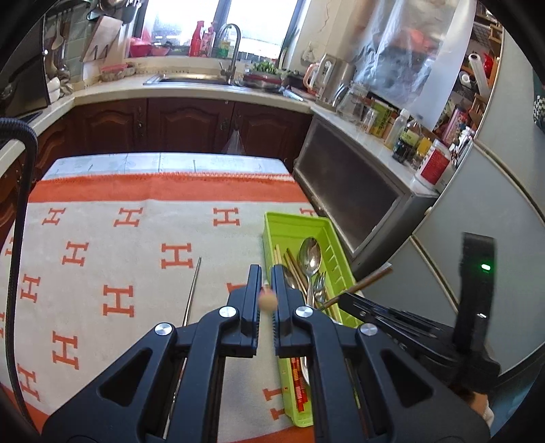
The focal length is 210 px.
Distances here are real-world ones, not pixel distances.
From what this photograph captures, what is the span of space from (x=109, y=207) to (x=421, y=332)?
1.466ft

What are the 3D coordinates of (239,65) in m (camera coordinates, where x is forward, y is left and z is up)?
(1.101, 0.180, 0.950)

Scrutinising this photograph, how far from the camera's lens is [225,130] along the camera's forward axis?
872 millimetres

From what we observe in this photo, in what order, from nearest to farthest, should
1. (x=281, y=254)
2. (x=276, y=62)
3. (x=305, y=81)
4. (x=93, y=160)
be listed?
(x=281, y=254), (x=93, y=160), (x=305, y=81), (x=276, y=62)

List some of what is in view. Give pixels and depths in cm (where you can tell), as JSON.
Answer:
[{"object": "fridge", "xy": [483, 211]}, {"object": "thin metal chopstick", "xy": [191, 293], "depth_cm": 24.4}, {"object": "sink", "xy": [191, 79]}, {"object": "grey cabinet", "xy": [358, 191], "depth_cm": 70.0}]

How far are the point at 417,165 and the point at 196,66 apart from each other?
52.32 inches

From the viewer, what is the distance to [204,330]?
65 mm

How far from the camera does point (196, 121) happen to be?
0.795 meters

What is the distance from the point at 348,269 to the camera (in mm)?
282

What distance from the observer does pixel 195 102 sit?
739mm

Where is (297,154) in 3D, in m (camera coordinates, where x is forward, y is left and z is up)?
(1.099, -0.166, 0.320)

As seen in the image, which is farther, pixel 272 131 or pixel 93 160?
pixel 272 131

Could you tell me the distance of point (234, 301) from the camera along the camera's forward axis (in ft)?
0.285

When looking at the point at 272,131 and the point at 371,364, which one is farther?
the point at 272,131

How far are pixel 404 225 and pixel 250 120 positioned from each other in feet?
2.484

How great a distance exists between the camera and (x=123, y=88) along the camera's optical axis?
589 mm

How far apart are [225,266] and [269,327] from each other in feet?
0.352

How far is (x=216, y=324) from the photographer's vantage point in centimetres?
6.9
